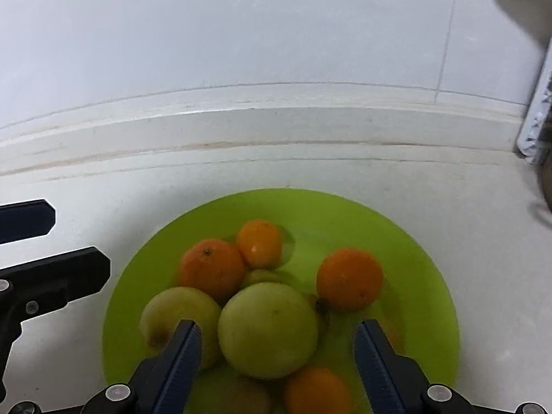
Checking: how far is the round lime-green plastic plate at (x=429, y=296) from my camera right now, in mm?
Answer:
About 202 mm.
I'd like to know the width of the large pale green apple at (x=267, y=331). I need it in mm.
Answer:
About 49 mm.
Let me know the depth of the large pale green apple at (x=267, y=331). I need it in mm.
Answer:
About 153 mm.
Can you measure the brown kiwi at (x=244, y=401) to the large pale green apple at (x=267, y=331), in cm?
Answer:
About 4.1 cm.
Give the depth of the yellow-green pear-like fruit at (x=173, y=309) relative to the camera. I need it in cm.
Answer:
About 16.3 cm.
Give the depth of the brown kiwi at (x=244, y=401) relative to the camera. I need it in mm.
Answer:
About 156 mm.
